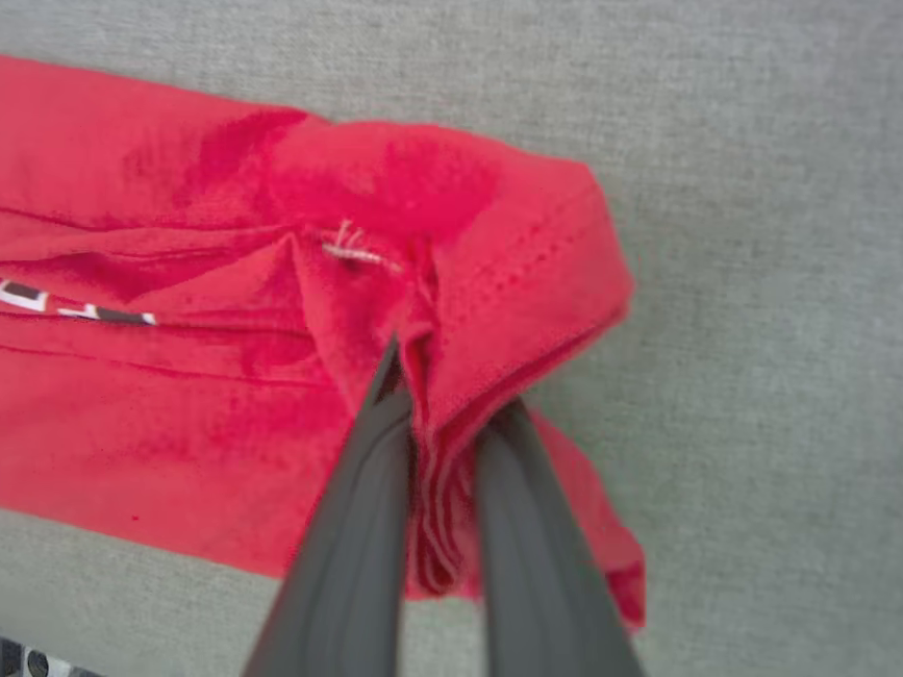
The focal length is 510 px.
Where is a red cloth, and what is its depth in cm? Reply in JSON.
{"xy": [33, 168], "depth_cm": 15.0}
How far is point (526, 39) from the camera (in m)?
0.133
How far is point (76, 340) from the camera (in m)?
0.152
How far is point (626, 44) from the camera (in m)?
0.129
